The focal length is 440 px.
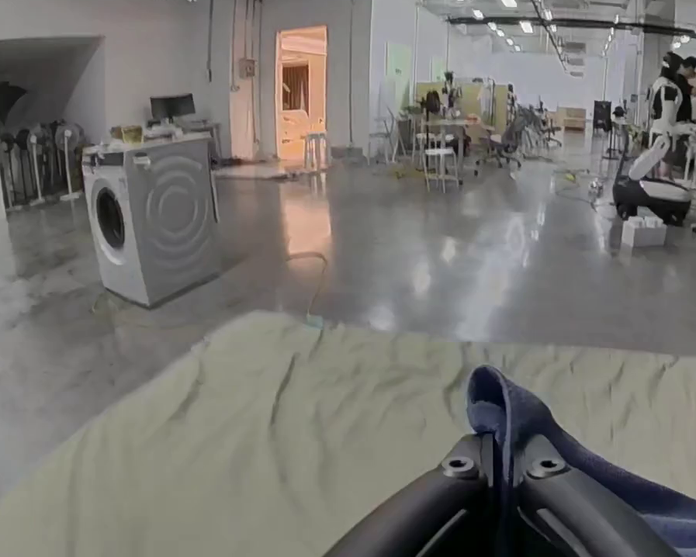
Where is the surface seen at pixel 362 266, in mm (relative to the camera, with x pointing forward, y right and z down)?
(2853, 93, -76)

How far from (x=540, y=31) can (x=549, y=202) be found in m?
3.71

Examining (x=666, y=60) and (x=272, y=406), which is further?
(x=666, y=60)

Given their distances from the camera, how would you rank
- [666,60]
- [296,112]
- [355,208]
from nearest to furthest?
[666,60] < [355,208] < [296,112]

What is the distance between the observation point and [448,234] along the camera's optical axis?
11.061 ft

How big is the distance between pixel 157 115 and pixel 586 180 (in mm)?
6332

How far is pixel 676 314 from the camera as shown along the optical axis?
1.79m

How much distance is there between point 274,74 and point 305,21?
103.1 cm

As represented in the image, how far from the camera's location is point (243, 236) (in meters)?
3.65

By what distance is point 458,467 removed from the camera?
89 mm

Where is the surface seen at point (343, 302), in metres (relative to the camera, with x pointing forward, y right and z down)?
(2.362, -0.027, 0.124)

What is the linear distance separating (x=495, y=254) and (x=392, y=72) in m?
5.05

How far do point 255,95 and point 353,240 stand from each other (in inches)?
200.24

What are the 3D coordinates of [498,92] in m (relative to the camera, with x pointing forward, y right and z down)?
(6.013, 2.153, -2.836)

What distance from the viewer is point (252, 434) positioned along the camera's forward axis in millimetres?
721

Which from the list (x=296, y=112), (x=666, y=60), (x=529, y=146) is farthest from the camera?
(x=296, y=112)

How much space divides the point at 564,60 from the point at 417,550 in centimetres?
727.9

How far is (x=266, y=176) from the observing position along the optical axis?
19.690 feet

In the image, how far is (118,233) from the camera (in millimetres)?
2286

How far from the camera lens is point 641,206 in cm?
309.7

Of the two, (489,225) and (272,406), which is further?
(489,225)

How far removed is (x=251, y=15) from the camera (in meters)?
6.73
